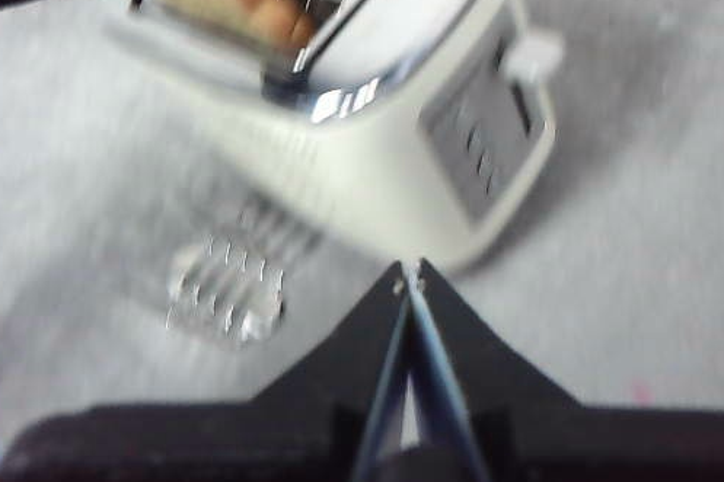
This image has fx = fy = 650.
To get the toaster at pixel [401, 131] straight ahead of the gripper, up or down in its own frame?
down

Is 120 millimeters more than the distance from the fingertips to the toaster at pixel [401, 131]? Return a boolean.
false

